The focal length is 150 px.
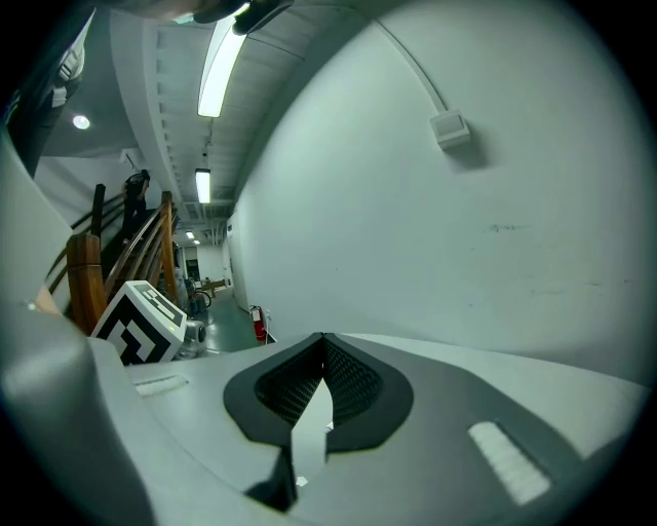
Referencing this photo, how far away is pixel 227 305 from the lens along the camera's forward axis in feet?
10.920

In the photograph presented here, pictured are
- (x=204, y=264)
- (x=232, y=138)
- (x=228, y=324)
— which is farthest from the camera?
(x=204, y=264)

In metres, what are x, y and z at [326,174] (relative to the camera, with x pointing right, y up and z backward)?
(-0.001, 0.390, -0.648)

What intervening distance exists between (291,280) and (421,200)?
2.954ft

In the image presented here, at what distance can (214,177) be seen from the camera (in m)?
2.129

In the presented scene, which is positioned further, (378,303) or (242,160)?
(242,160)

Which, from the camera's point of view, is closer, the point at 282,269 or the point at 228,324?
the point at 282,269

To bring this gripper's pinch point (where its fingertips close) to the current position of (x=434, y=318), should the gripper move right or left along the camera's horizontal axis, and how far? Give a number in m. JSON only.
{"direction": "right", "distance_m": 0.314}

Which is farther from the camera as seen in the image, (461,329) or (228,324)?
(228,324)

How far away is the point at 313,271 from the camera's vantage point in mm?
820

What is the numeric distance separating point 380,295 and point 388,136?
53.5 cm

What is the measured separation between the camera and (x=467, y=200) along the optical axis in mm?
284

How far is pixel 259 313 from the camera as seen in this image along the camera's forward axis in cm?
181.3

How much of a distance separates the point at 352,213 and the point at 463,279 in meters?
0.421

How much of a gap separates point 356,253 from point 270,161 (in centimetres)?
114.5

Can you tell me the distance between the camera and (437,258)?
363 millimetres

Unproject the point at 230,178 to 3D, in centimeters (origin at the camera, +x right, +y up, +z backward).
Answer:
(-171.6, 146.4, -230.8)

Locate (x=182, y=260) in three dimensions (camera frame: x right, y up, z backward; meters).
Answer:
(-4.492, 0.009, -3.782)

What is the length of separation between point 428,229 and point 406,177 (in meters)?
0.167

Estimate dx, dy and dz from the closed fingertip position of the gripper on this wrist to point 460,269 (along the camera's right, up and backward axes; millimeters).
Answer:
(341, 31, -213)

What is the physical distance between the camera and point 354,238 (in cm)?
57.8

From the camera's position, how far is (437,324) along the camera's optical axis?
371 mm

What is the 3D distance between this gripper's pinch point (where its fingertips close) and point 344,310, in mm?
597

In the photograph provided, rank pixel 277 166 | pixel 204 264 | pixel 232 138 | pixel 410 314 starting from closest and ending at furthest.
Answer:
pixel 410 314, pixel 277 166, pixel 232 138, pixel 204 264

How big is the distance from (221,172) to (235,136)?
2.982ft

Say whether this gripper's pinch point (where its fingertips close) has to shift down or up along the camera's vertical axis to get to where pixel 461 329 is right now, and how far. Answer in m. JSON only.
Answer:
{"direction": "down", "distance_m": 0.130}

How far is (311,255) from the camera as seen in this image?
815 mm
